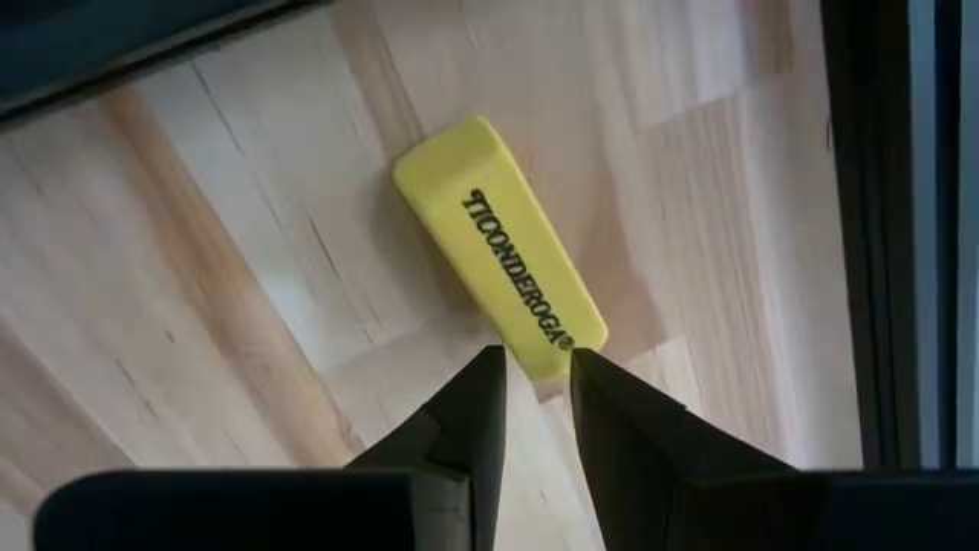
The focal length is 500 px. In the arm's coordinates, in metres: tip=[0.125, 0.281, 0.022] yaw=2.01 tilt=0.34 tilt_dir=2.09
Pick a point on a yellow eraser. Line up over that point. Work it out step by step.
Yellow eraser: pixel (500, 250)
Spot straight below the gripper: (539, 365)
Offset right in the image ≈ -0.009 m
Offset up in the image ≈ 0.026 m
Image right, in the arm's axes = (cos(yaw), sin(yaw)) = (cos(2.01), sin(2.01)) = (-0.425, 0.905)
Image up, in the arm's axes = (-sin(yaw), cos(yaw)) = (-0.905, -0.425)
Move = offset right × image right + offset up × image up = -0.009 × (-0.425, 0.905) + 0.026 × (-0.905, -0.425) = (-0.020, -0.019) m
New position = tip + move = (0.125, 0.281) + (-0.020, -0.019) = (0.105, 0.262) m
Length of the move = √((-0.020)² + (-0.019)²) = 0.028 m
Lined up before moving (within 0.02 m)? 0.028 ≥ 0.02, so no
